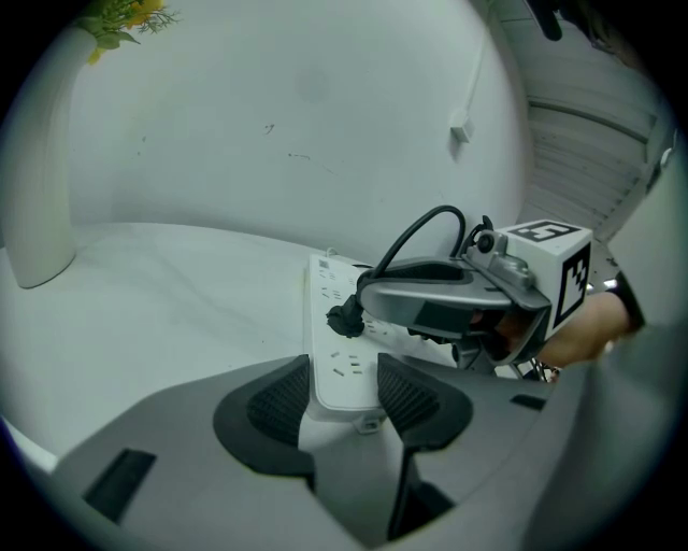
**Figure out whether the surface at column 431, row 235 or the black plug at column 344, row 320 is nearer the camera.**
The black plug at column 344, row 320

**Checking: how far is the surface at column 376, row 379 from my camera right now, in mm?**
102 mm

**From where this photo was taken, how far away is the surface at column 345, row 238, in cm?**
44.2 cm

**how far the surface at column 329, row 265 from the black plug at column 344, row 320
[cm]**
9.3 cm

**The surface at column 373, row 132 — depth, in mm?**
316 mm

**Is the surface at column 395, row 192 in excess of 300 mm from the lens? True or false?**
True

